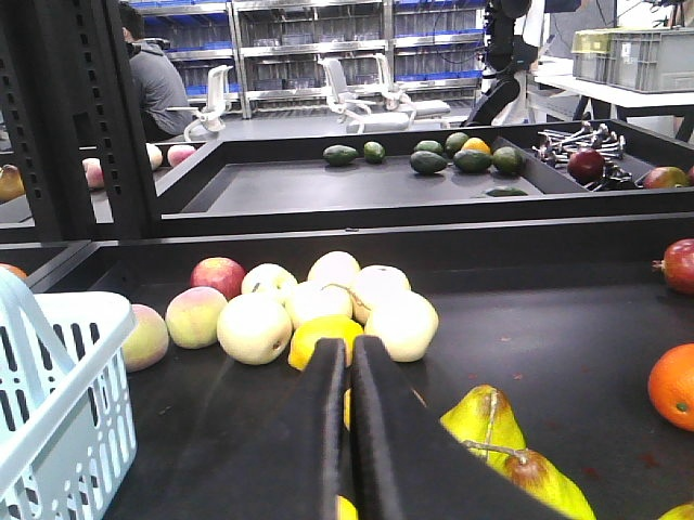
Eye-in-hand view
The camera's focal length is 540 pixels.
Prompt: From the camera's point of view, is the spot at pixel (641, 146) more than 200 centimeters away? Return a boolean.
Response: false

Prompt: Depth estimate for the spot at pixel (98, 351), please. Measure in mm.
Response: The spot at pixel (98, 351) appears at a camera distance of 392 millimeters.

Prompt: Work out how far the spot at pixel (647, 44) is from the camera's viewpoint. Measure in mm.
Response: The estimated depth of the spot at pixel (647, 44) from the camera is 1938 millimeters.

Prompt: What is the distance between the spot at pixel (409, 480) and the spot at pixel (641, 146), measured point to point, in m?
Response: The distance of the spot at pixel (409, 480) from the spot at pixel (641, 146) is about 1.532 meters.

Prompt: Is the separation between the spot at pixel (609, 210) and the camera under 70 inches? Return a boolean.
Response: true

